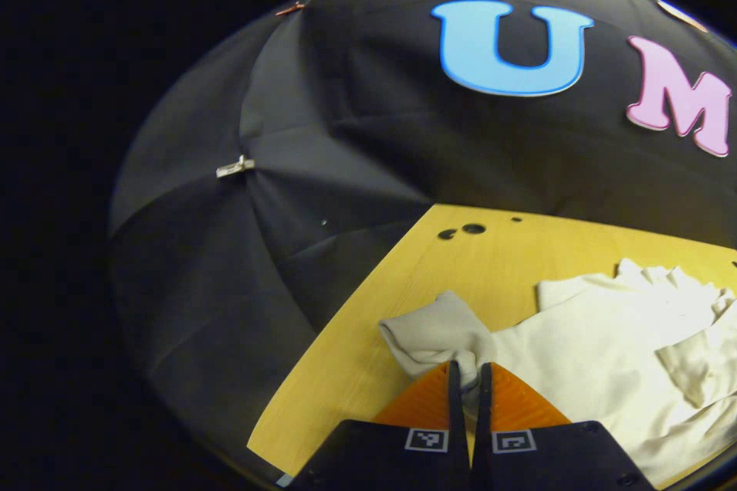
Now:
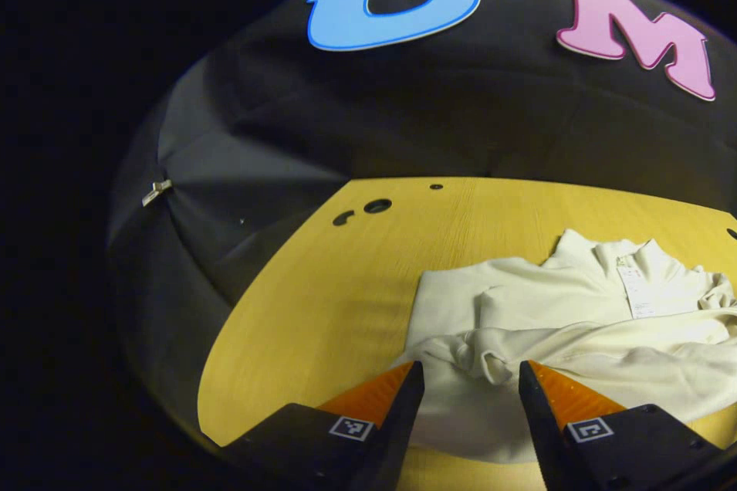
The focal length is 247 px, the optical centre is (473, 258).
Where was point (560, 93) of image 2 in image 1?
[620, 157]
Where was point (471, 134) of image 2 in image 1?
[553, 181]
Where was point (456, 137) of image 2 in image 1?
[541, 182]
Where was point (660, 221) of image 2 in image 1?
[682, 256]
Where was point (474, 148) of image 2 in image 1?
[552, 192]
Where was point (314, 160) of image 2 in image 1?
[410, 179]
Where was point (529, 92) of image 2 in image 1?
[600, 154]
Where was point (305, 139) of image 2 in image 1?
[409, 158]
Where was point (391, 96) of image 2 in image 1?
[500, 140]
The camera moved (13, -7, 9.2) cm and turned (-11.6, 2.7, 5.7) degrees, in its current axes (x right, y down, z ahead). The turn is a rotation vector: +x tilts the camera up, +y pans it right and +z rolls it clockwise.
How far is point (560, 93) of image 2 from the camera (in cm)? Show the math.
In image 1: (620, 157)
Lens distortion: too large to triangulate
Estimated depth ≈ 27.2 cm
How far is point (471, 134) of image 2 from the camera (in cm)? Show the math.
In image 1: (553, 181)
Lens distortion: too large to triangulate
Estimated depth ≈ 36.6 cm
